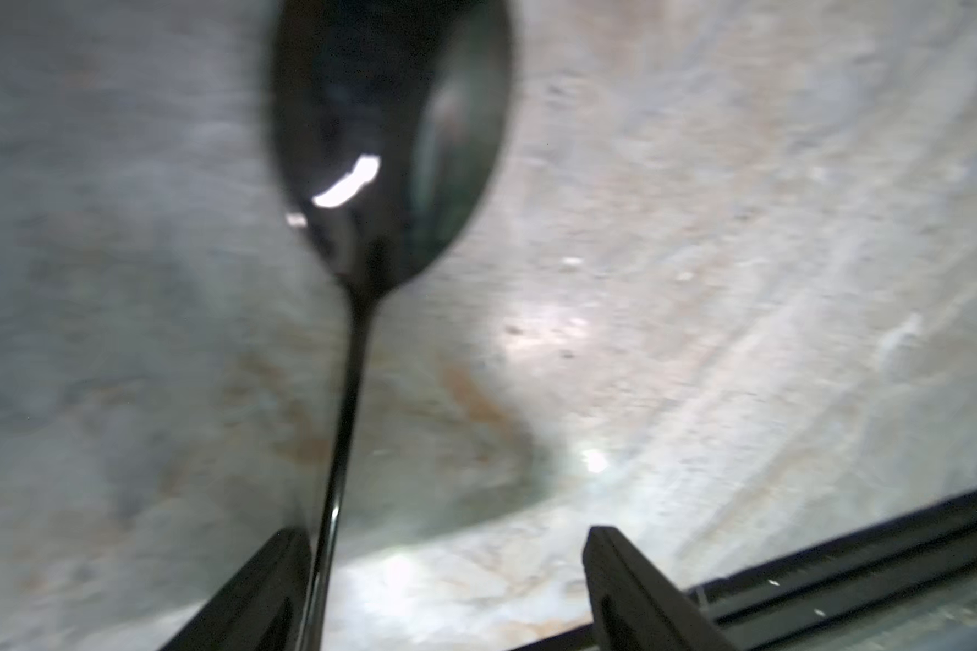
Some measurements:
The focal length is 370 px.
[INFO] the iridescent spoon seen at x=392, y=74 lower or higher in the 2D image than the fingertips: higher
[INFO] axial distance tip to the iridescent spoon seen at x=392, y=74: 1.9cm
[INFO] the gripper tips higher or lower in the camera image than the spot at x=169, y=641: higher
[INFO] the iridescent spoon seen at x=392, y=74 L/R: left
